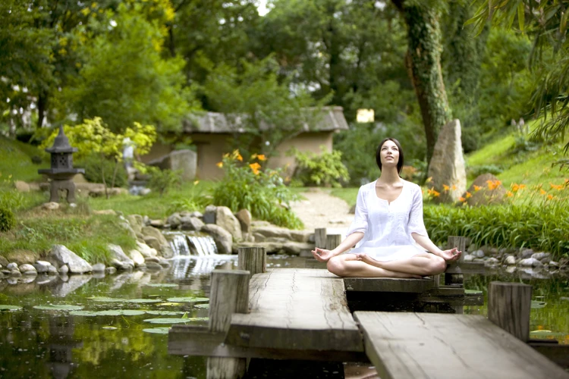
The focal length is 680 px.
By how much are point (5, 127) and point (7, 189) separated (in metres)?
20.5

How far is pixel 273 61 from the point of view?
27.0 meters

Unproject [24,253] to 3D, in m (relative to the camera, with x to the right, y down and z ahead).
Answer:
(-3.49, 0.86, 9.16)

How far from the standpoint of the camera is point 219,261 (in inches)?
445

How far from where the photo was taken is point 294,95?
27797 mm

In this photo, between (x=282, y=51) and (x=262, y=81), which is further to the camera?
(x=282, y=51)

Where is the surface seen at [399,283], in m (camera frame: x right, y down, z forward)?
(0.91, 0.75, 5.39)

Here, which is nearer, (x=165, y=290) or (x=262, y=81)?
(x=165, y=290)

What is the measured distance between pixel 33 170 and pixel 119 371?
15715mm

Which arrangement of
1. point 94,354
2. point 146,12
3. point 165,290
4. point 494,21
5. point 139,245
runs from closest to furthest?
point 94,354 < point 494,21 < point 165,290 < point 139,245 < point 146,12

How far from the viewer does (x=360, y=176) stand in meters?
28.0

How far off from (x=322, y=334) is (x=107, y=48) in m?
18.0

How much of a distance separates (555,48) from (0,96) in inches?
522

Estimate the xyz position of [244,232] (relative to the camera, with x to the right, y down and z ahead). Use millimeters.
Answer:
(-772, 830, 13219)

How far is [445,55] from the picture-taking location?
1018 inches

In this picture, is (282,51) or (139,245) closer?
(139,245)

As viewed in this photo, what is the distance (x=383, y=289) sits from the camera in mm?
5422

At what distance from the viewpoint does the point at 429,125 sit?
18.2 m

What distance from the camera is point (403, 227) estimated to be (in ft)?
19.0

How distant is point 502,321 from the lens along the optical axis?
13.0ft

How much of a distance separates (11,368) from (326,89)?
28175 mm

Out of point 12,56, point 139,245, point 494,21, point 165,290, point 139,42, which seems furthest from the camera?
point 139,42

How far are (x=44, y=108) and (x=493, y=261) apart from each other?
56.1 feet
